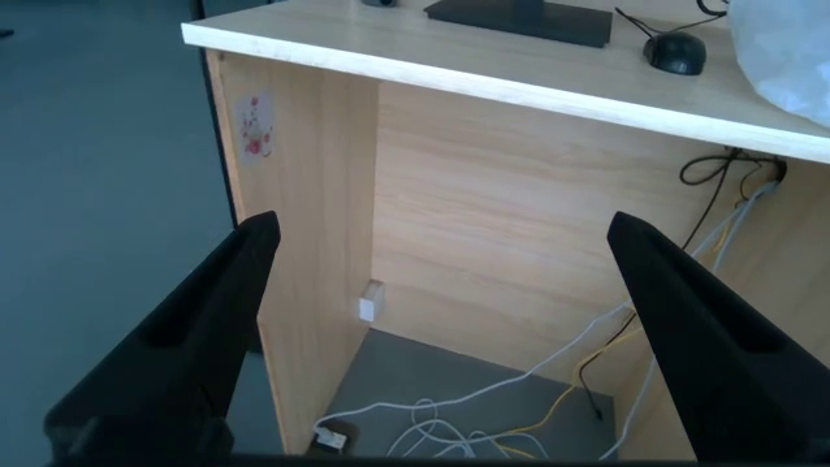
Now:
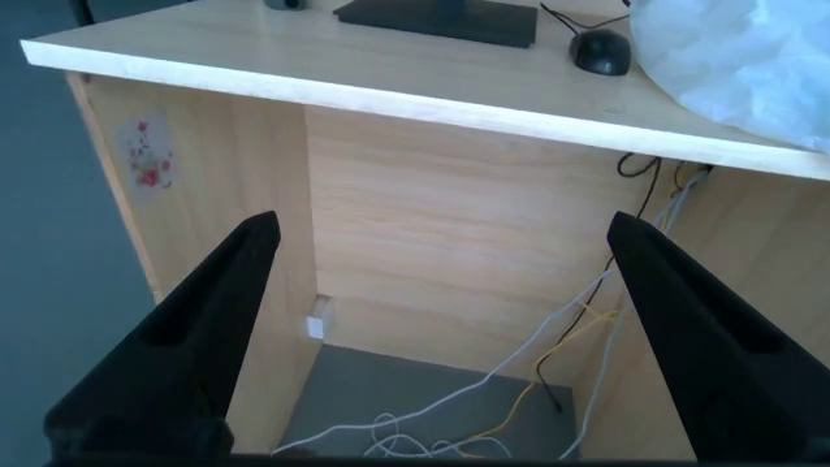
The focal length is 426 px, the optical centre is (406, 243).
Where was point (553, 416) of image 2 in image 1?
[592, 422]
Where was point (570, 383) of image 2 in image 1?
[613, 390]
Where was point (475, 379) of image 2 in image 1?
[514, 375]
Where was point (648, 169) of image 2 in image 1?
[712, 178]
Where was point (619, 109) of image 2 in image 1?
[690, 103]
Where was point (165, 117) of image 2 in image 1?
[271, 95]
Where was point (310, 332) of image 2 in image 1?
[361, 314]
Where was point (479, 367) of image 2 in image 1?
[519, 365]
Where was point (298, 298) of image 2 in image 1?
[353, 281]
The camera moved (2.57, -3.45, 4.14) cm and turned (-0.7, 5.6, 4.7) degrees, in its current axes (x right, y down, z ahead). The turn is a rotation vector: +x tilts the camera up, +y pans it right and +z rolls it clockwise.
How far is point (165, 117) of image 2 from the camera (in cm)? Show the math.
Match in image 1: (271, 95)
Lens distortion: small
With the camera's turn undone = (271, 95) rotated by (0.7, -5.6, -4.7) degrees = (210, 97)
Shift in x = 210 - 165 = 45 px
Pixels from centre = 210 - 406 = -196 px
Depth = (focal length × move right - pixels from centre × move ahead) / shift = (426 × 2.57 - (-196) × 4.14) / 45 = (1094.82 - (-811.44)) / 45 = 1906.26 / 45 = 42.4 cm
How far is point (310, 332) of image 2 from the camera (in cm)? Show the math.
Match in image 1: (361, 314)
Lens distortion: small
With the camera's turn undone = (361, 314) rotated by (0.7, -5.6, -4.7) degrees = (324, 315)
Shift in y = 315 - 332 = -17 px
Pixels from centre = 315 - 243 = 72 px
Depth = (focal length × move down - pixels from centre × move ahead) / shift = (426 × (-3.45) - 72 × 4.14) / (-17) = (-1469.7 - 298.08) / (-17) = -1767.78 / (-17) = 104.0 cm
